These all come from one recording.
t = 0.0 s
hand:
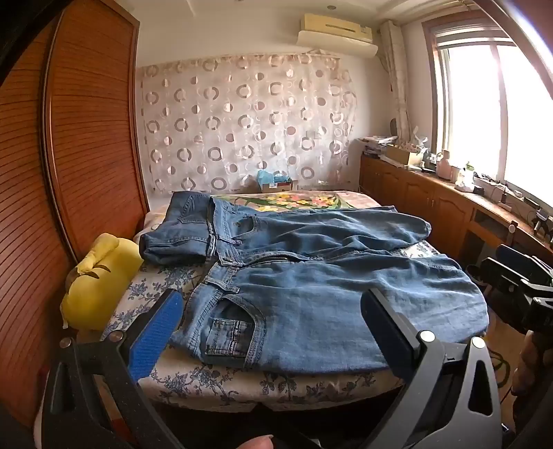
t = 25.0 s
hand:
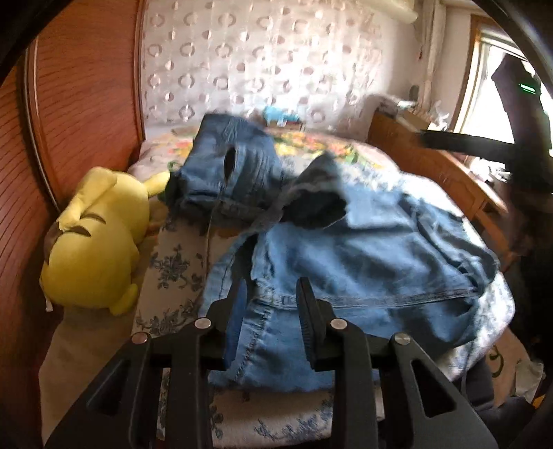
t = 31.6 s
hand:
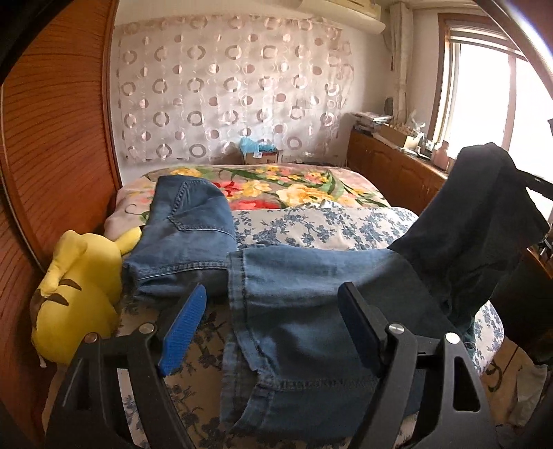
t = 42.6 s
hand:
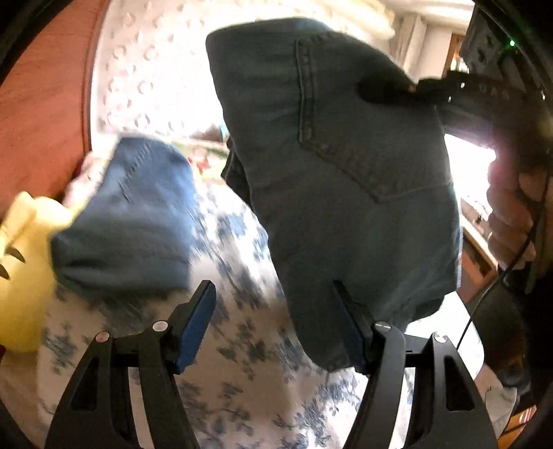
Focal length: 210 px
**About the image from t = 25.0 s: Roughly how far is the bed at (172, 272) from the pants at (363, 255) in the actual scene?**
20.4 cm

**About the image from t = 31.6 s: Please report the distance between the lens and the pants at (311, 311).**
21.9 cm

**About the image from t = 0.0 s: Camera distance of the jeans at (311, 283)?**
33.4 cm

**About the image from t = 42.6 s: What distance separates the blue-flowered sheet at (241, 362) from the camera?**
15.2 cm

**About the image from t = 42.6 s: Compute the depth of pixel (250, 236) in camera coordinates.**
28.2 cm

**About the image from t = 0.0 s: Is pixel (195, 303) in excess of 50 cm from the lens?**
No

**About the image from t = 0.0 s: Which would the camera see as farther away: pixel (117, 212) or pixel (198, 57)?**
Pixel (198, 57)

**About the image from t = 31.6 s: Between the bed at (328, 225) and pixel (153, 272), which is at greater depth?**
The bed at (328, 225)

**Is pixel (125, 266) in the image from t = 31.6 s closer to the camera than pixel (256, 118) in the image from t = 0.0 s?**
Yes

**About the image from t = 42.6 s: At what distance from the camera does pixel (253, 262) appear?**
24.7 cm

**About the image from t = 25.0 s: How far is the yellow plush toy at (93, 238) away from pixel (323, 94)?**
202.4 cm

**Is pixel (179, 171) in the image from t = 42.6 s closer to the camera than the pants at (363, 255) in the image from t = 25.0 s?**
No

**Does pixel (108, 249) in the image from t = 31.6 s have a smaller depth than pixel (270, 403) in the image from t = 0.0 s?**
No

